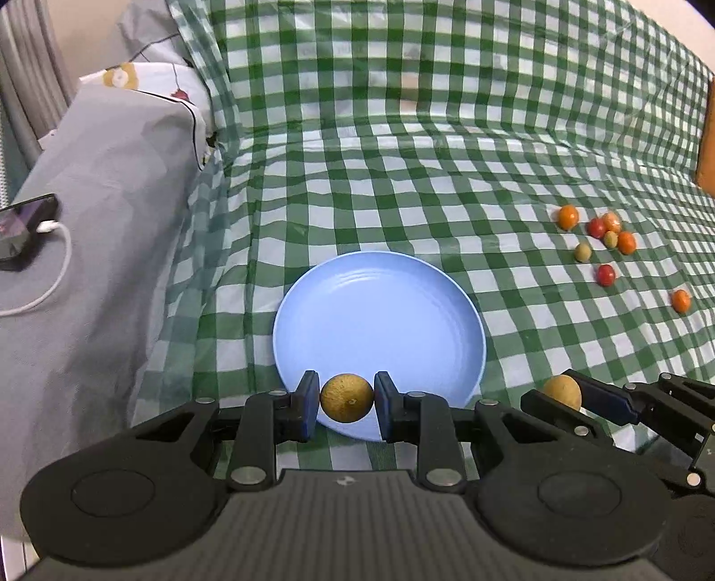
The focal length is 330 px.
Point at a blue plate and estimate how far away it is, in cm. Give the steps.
Location: (361, 313)
Opposite edges: (276, 314), (484, 335)
Size in the image = √((484 - 276)² + (335 - 314)²) = 209 px
Real size ≈ 19.7 cm
Depth = focal length × real size / size in the image = 330 × 19.7 / 209 = 31.1 cm
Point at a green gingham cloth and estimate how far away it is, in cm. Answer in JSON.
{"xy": [435, 132], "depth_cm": 52.5}
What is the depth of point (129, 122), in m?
0.295
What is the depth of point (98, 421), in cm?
19.7
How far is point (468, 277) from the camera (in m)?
0.369
